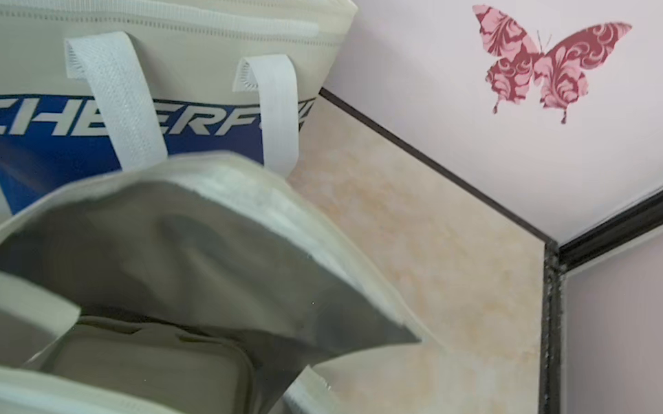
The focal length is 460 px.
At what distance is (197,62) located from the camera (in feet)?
0.99

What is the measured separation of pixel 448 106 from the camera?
614 millimetres

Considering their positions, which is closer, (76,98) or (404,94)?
(76,98)

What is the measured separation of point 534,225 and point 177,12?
62.1 centimetres

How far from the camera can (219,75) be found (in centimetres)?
31.3

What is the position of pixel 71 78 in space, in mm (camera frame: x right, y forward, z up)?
(-140, 297, 68)

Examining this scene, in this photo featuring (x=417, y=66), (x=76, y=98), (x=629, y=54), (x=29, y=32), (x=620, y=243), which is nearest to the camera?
(x=29, y=32)

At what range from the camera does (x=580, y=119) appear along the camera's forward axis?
55.1 centimetres

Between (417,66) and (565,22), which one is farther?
(417,66)

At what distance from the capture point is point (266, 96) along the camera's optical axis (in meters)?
0.30

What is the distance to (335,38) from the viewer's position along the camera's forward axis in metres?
0.31

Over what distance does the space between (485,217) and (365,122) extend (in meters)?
0.22

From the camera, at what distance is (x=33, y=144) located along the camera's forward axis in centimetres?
32.9

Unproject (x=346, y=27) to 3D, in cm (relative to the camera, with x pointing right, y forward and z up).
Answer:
(1.3, 30.4, 10.9)

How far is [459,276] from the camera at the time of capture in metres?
0.59

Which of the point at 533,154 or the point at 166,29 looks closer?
the point at 166,29

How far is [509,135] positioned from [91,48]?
506 millimetres

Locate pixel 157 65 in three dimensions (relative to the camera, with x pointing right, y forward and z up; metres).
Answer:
(-0.096, 0.297, 0.077)

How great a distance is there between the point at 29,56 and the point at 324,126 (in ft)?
1.19

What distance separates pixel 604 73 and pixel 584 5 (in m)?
0.09

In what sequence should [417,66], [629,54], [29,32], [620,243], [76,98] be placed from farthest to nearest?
[620,243] > [417,66] > [629,54] > [76,98] > [29,32]

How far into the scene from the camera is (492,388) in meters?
0.53

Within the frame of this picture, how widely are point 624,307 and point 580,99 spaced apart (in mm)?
285
